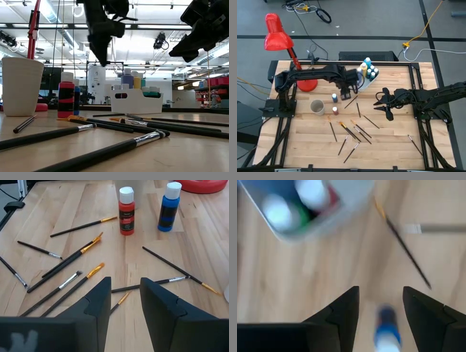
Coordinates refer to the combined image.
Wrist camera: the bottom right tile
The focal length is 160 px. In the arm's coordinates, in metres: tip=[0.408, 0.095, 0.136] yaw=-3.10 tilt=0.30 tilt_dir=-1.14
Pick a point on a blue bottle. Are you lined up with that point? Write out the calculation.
Blue bottle: pixel (387, 328)
Spot straight below the gripper: (385, 273)
Gap right in the image: about 0.003 m
Gap up in the image: about -0.062 m
Image right, in the arm's axes = (cos(yaw), sin(yaw)) = (cos(-3.10), sin(-3.10)) = (-0.999, -0.042)
Image up, in the arm's axes = (-sin(yaw), cos(yaw)) = (0.042, -0.999)
Move = gap right * image right + gap up * image up = 0.003 * (-0.999, -0.042) + (-0.062) * (0.042, -0.999) = (-0.006, 0.062) m
New position = tip + move = (0.408, 0.095) + (-0.006, 0.062) = (0.402, 0.157) m
Length of the move = sqrt((-0.006)^2 + 0.062^2) = 0.062 m
Lined up (within 0.02 m)? 0.062 >= 0.02, so no
